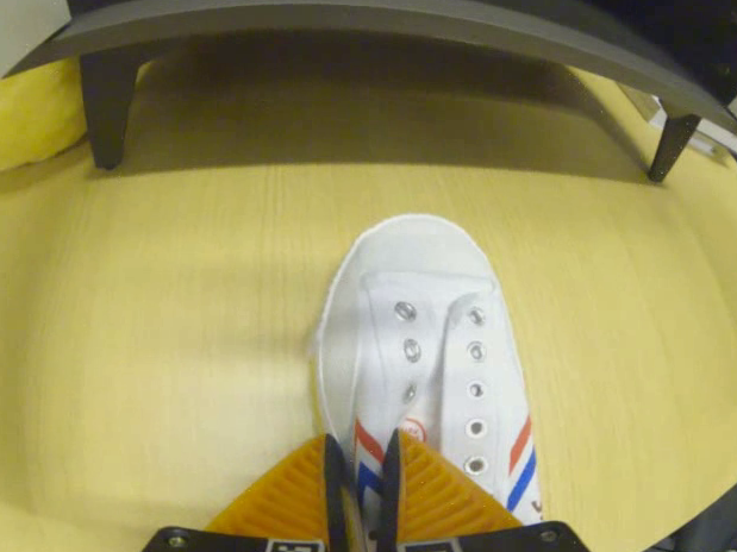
depth at the point at x=624, y=378	6.5 inches
direct distance the point at x=666, y=231–the point at x=544, y=437	8.2 inches
closer: the point at x=666, y=231 or the point at x=304, y=24	the point at x=304, y=24
nearest pick (the point at x=194, y=85, the point at x=463, y=344)	the point at x=463, y=344
the point at x=544, y=437 depth (from camera)	5.8 inches
